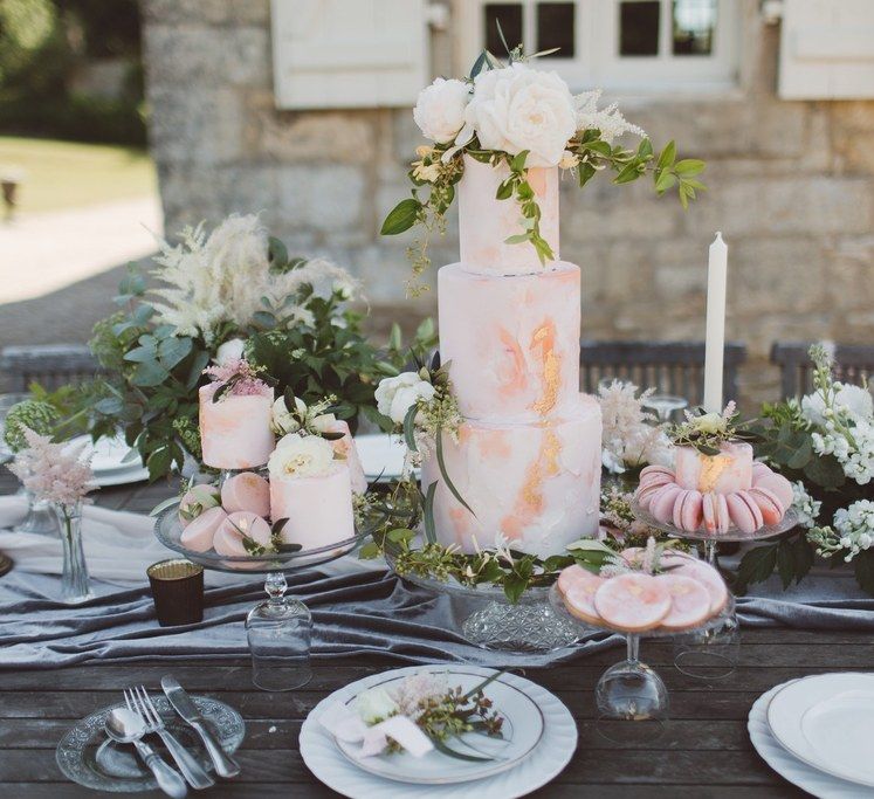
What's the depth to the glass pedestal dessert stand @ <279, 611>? about 211.6 centimetres
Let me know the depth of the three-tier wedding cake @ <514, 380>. about 214.1 centimetres
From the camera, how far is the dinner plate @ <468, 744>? about 187.2 centimetres
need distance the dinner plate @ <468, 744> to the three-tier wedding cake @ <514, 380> about 48.6 centimetres
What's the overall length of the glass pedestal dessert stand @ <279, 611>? about 26.7 centimetres
